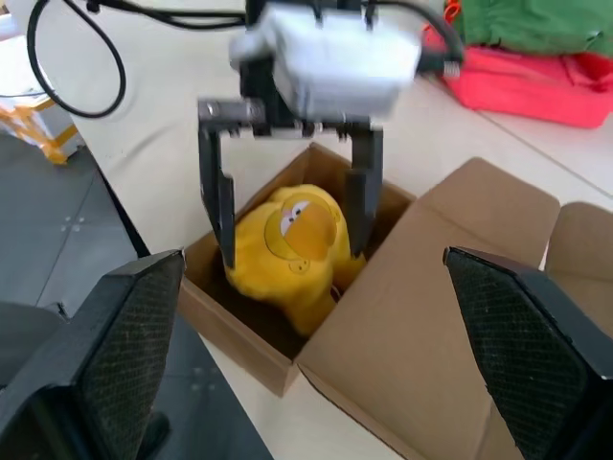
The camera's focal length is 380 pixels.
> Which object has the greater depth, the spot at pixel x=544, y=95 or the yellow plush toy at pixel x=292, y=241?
The spot at pixel x=544, y=95.
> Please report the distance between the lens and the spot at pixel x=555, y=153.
Approx. 421 millimetres.
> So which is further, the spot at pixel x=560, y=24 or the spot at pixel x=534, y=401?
The spot at pixel x=560, y=24.
